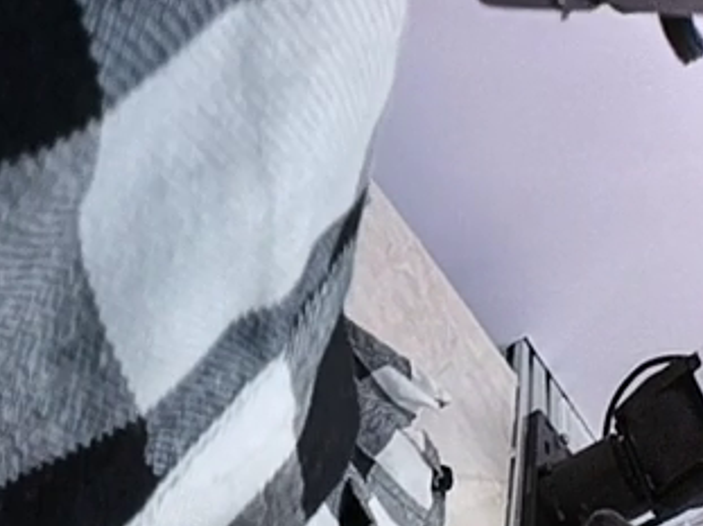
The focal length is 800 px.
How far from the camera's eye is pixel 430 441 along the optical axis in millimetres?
445

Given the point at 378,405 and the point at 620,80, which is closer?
the point at 378,405

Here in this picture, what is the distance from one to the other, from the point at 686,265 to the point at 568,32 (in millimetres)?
234

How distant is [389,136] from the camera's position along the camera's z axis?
66.9 cm

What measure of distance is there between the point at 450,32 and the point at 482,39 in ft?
0.088

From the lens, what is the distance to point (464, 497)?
0.453 metres

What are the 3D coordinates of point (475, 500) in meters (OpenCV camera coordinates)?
(0.077, 0.142, 0.465)

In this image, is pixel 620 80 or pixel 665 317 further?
pixel 665 317

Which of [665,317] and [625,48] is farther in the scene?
[665,317]

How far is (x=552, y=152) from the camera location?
26.12 inches

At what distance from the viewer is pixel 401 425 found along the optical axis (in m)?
0.389

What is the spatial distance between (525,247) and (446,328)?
16.0cm

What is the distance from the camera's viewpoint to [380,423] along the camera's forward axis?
1.233 ft

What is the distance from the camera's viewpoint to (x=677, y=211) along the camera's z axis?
666 millimetres

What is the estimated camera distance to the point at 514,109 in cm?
65.1

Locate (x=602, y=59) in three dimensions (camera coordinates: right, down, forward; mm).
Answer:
(211, -162, 627)

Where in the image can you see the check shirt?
(181,199)

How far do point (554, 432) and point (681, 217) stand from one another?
0.216 m
